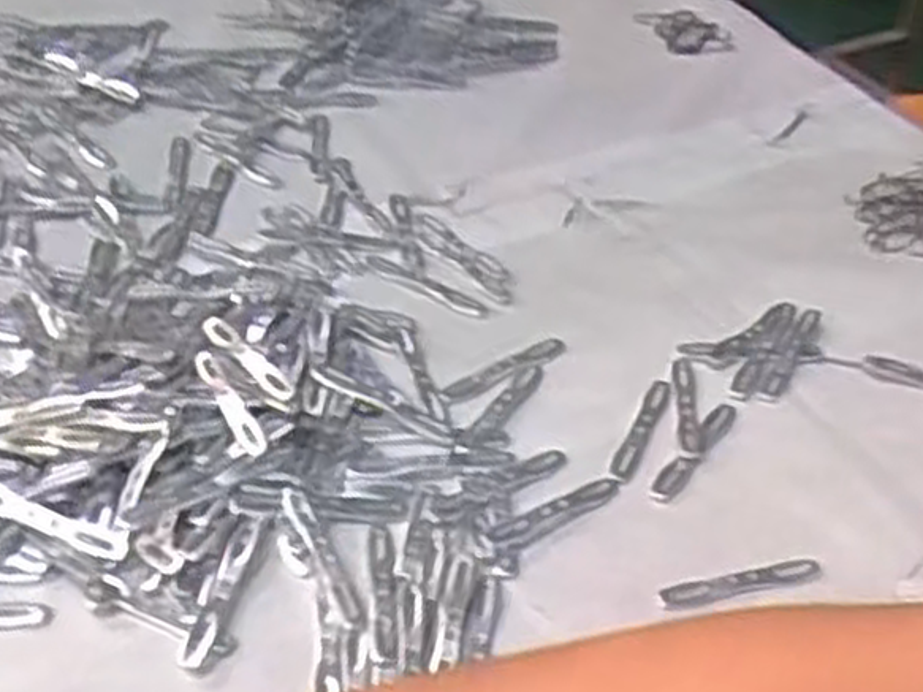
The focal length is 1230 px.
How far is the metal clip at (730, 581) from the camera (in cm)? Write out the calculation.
Edges: (660, 601), (821, 568)
Actual span ≈ 6.5 cm
Span in the image = sqrt((821 - 660)^2 + (601 - 568)^2) = 164 px
Depth = focal length * actual span / span in the image = 1230 * 6.5 / 164 = 48.8 cm
